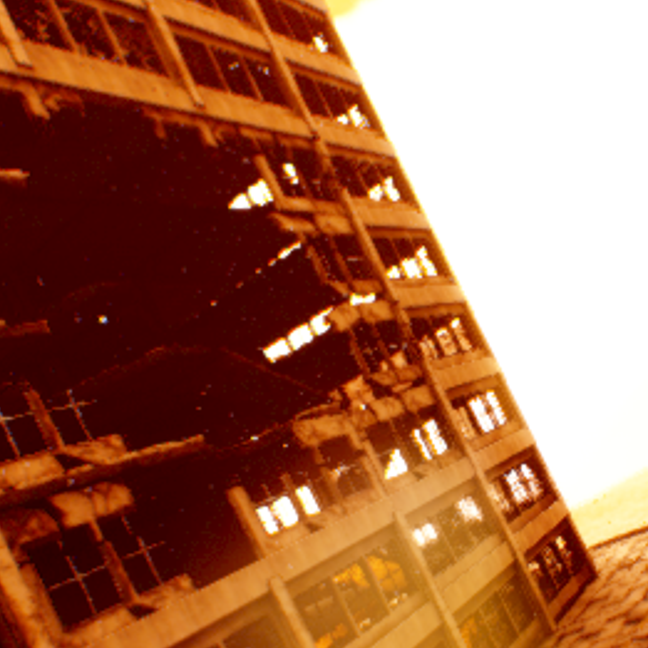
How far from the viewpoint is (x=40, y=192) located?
24.7 m

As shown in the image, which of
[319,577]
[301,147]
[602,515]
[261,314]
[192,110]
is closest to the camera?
[319,577]

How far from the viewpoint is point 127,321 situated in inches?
1079

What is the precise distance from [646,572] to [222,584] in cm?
1606

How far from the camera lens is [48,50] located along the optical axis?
20.6 m

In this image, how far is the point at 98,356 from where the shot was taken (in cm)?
2972

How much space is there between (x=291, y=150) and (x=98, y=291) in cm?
720

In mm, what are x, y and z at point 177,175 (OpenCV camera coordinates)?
(-5201, -5394, 33830)

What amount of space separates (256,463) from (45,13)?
13051 millimetres

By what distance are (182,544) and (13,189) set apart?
14738 millimetres

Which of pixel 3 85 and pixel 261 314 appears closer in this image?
pixel 3 85

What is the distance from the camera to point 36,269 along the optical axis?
29.1 m

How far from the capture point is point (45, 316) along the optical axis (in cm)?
2494

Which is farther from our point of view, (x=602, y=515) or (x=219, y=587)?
(x=602, y=515)

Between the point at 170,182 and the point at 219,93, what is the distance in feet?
32.1

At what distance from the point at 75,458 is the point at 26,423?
22.6 ft

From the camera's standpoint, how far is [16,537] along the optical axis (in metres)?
14.0

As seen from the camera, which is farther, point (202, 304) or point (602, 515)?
point (602, 515)

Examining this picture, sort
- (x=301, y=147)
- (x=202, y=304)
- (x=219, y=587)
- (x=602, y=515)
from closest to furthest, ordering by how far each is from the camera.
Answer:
(x=219, y=587)
(x=301, y=147)
(x=202, y=304)
(x=602, y=515)

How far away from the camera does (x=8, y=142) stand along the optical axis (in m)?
27.8

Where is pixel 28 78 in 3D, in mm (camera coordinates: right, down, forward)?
(-5893, -4929, 19539)

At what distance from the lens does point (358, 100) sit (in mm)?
31834

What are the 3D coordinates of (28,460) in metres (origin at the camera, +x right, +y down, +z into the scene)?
(-4.89, 2.49, 14.85)
